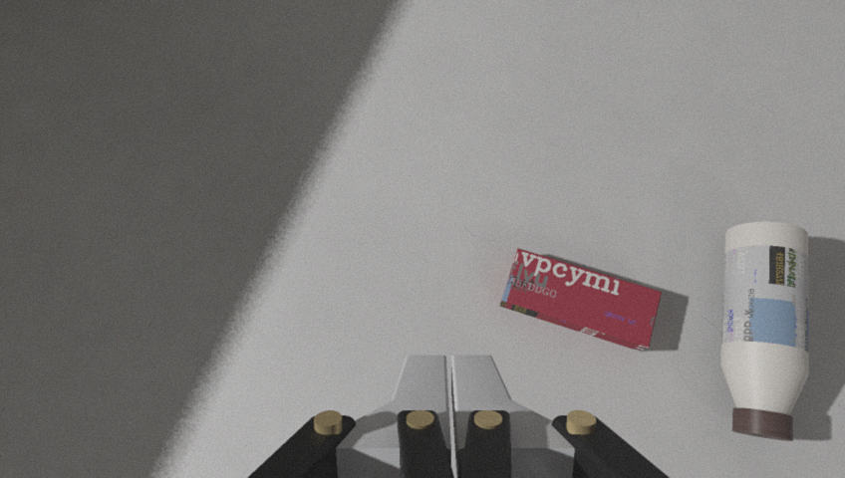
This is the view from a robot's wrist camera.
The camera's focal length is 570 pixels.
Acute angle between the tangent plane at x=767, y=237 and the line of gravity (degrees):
68
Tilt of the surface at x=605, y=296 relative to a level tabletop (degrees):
0
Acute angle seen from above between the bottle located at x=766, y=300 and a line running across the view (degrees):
79
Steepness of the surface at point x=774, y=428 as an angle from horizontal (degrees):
1
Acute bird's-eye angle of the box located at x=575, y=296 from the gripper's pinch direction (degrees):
19
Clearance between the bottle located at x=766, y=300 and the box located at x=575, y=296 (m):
0.038
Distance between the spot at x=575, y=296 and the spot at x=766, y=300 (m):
0.106
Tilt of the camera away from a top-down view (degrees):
18
